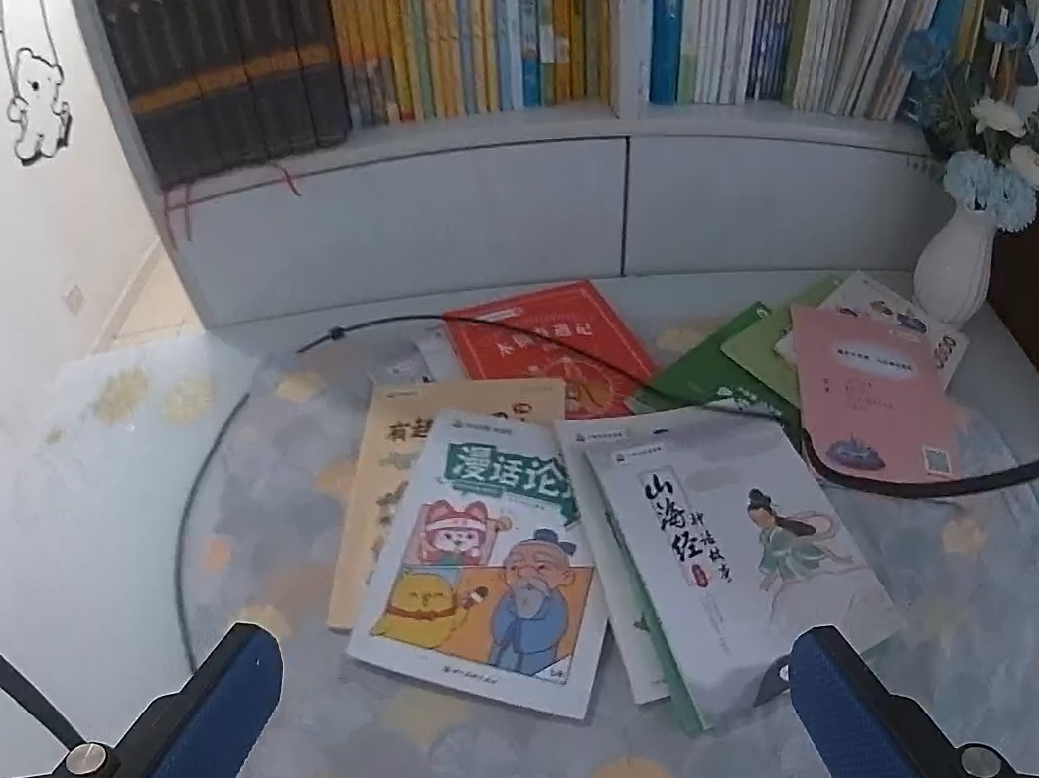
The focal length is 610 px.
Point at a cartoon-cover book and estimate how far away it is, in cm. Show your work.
Location: (484, 596)
Edges: (391, 530), (596, 582)
Size in the image = sqrt((596 - 391)^2 + (582 - 530)^2) = 211 px
Physical size: about 16.7 cm
Depth = focal length * physical size / size in the image = 610 * 16.7 / 211 = 48.3 cm
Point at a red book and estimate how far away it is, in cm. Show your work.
Location: (572, 314)
Edges: (473, 378), (637, 339)
Size in the image = sqrt((637 - 473)^2 + (378 - 339)^2) = 169 px
Physical size: about 16.3 cm
Depth = focal length * physical size / size in the image = 610 * 16.3 / 169 = 58.8 cm
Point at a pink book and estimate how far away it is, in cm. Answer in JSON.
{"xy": [875, 413], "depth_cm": 50.0}
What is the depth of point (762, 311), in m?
0.594
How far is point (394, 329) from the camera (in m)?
0.635
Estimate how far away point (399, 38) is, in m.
0.465
